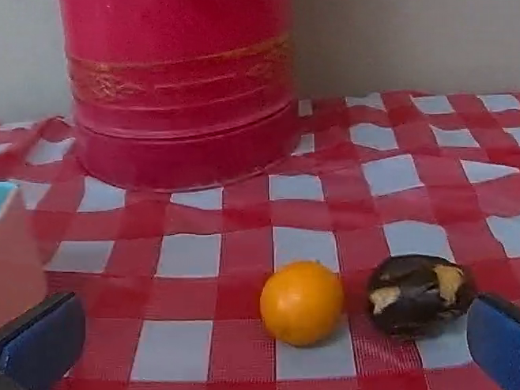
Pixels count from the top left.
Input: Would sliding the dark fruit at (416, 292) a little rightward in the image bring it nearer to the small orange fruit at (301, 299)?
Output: no
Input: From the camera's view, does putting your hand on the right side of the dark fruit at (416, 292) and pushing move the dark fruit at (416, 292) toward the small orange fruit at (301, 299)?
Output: yes
